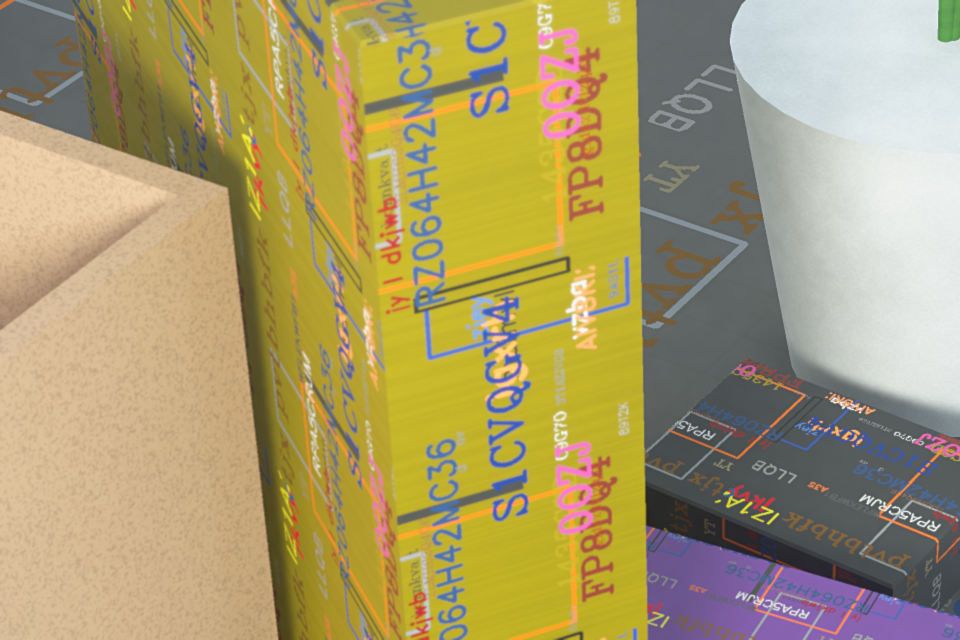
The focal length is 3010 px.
Which is closer to where the photo was taken from, the point at [541, 144] or the point at [950, 113]? Reply in plain English. The point at [541, 144] sits closer.
Which is closer to where the photo was taken from, the point at [721, 47] or the point at [857, 293]? Reply in plain English. The point at [857, 293] sits closer.
Which is closer to where the photo was taken from, the point at [735, 562] or the point at [561, 542]? Reply in plain English. The point at [561, 542] sits closer.
For the log: distance between the point at [857, 293] and the point at [735, 562]? Use inches. Reply in plain English. It comes to 4.6 in.
